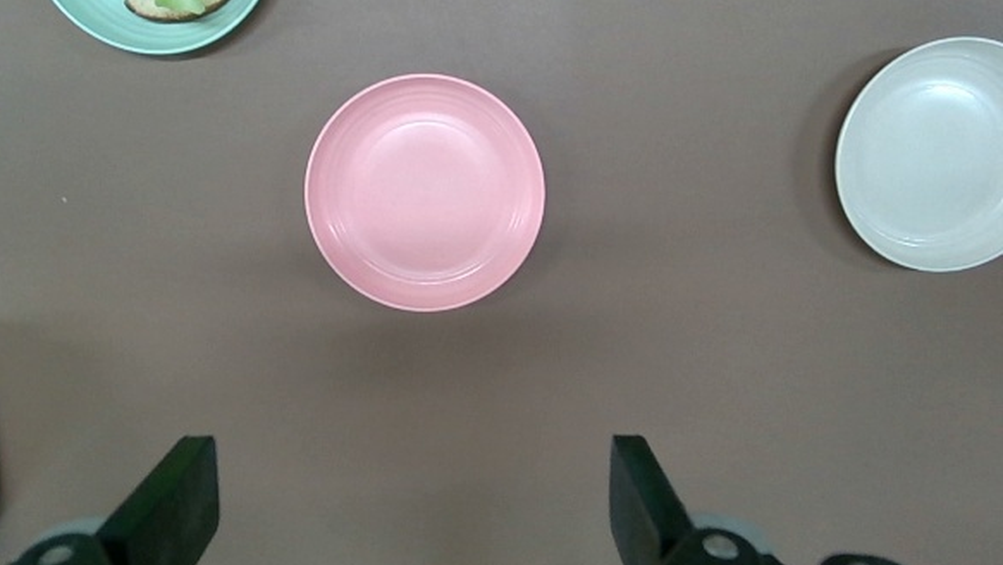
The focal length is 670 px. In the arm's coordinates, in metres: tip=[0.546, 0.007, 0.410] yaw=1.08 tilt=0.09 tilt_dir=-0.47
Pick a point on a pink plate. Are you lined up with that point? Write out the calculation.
Pink plate: pixel (424, 192)
Spot straight below the gripper: (445, 187)
Error right in the picture ≈ -0.018 m
Error up in the picture ≈ -0.004 m
Picture right, in the arm's axes = (cos(yaw), sin(yaw)) = (cos(1.08), sin(1.08)) = (0.471, 0.882)
Picture up, in the arm's axes = (-sin(yaw), cos(yaw)) = (-0.882, 0.471)
Move = error right × picture right + error up × picture up = -0.018 × (0.471, 0.882) + (-0.004) × (-0.882, 0.471) = (-0.005, -0.018) m
New position = tip + move = (0.546, 0.007) + (-0.005, -0.018) = (0.541, -0.011) m
Length of the move = √((-0.005)² + (-0.018)²) = 0.019 m
Lined up (within 0.02 m)? 0.019 < 0.02, so yes
